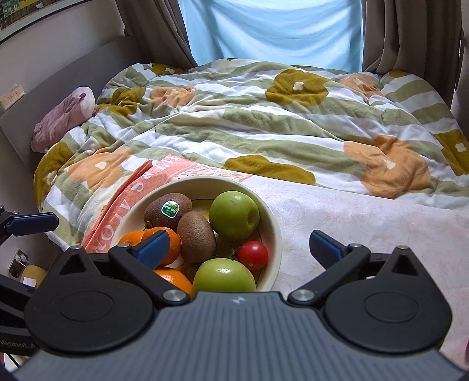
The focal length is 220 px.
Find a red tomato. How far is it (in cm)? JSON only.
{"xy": [253, 254], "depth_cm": 19.9}
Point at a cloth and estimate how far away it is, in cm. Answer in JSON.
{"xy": [154, 23], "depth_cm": 108.2}
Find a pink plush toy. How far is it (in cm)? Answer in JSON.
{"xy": [75, 109], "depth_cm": 76.0}
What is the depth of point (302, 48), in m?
1.127
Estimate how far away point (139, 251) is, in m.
0.093
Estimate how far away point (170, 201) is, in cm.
24.3
